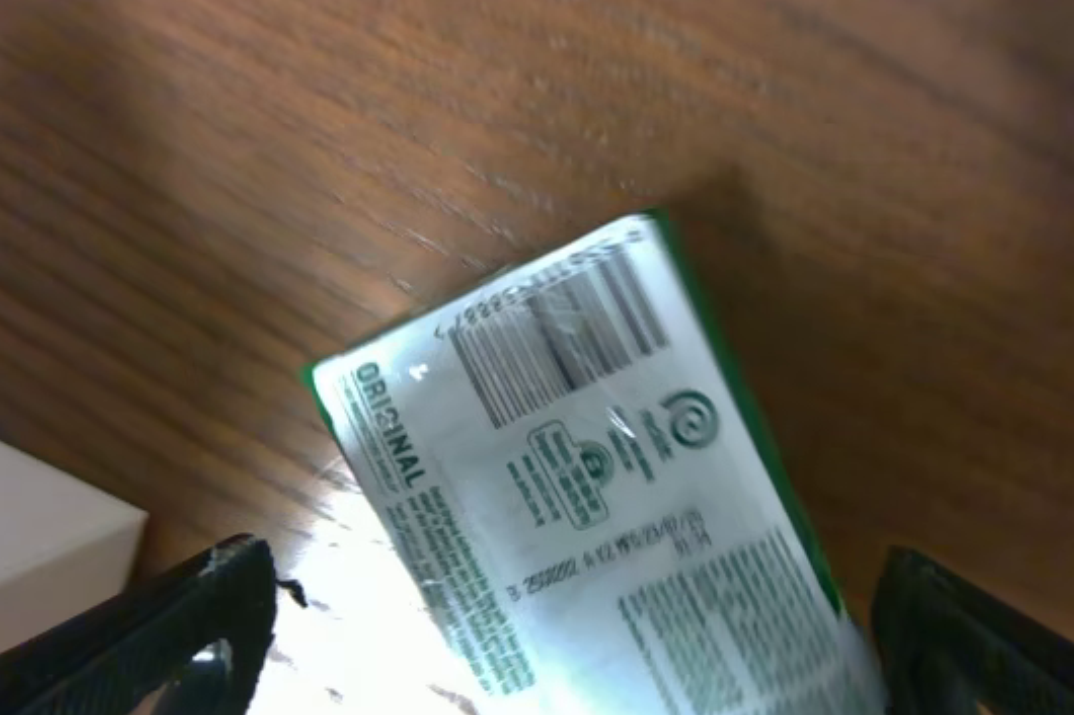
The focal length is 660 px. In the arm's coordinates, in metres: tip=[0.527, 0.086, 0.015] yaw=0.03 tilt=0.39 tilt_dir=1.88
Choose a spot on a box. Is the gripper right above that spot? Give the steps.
Box: at (546, 428)
Where the gripper would land: (564, 596)
Gap right in the picture ~ -0.001 m
Gap up in the picture ~ 0.026 m
Picture right, in the arm's axes = (cos(yaw), sin(yaw)) = (cos(0.03), sin(0.03)) = (1.000, 0.030)
Picture up, in the arm's axes = (-sin(yaw), cos(yaw)) = (-0.030, 1.000)
Move = gap right * picture right + gap up * picture up = -0.001 * (1.000, 0.030) + 0.026 * (-0.030, 1.000) = (-0.002, 0.026) m
Target = tip + move = (0.527, 0.086) + (-0.002, 0.026) = (0.525, 0.112) m
Length of the move = sqrt((-0.002)**2 + 0.026**2) = 0.026 m
Lined up (within 0.02 m)? 0.026 >= 0.02, so no
